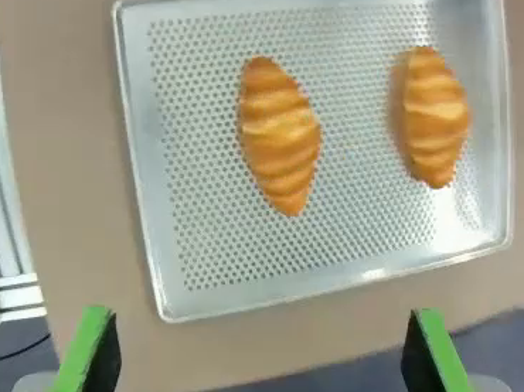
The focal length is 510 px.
### Would recording the width of the croissant @ [435, 104] in place of the width of the perforated metal tray @ [224, 252] overestimate or underestimate the true width of the perforated metal tray @ [224, 252]?
underestimate

### If a push sent the croissant @ [435, 104] sliding away from the bread @ [278, 123], which direction would it head from the camera's viewpoint, right or left?
right

### Measuring horizontal pixel position from the image's left edge, is the bread @ [278, 123] nearer to that edge than the croissant @ [435, 104]?
yes

### Which one would be too big for the other's tight-fitting case, the croissant @ [435, 104] or the perforated metal tray @ [224, 252]?
the perforated metal tray

